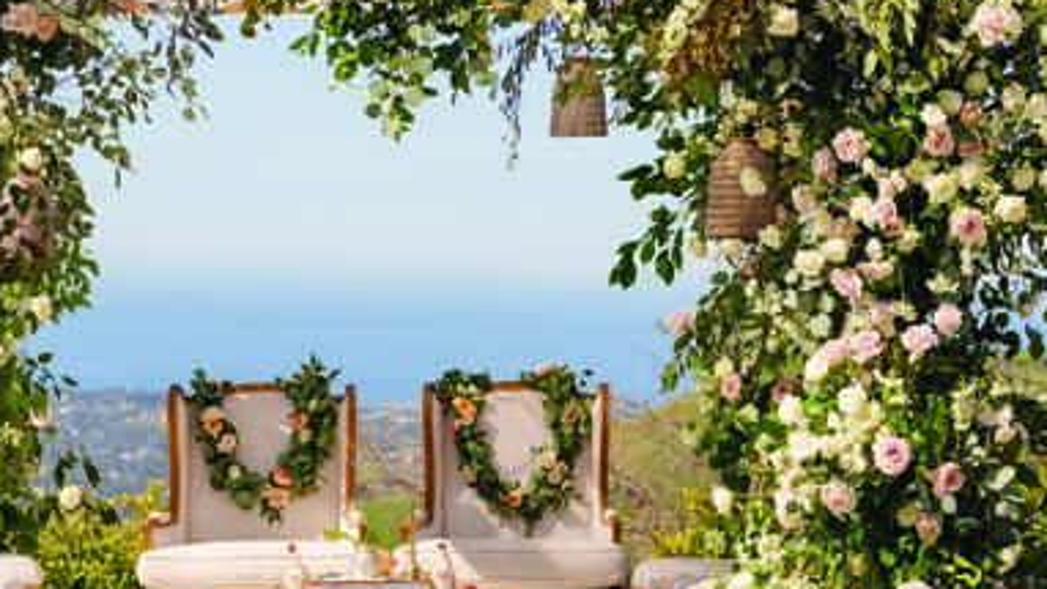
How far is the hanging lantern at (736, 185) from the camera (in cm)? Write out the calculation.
Edge pixels: (740, 139), (740, 243)
True span ≈ 32.3 cm
Span in the image = 243 − 139 = 104 px
Focal length ≈ 2520 px
Depth = focal length × true span ÷ span in the image = 2520 × 32.3 ÷ 104 = 782.7 cm
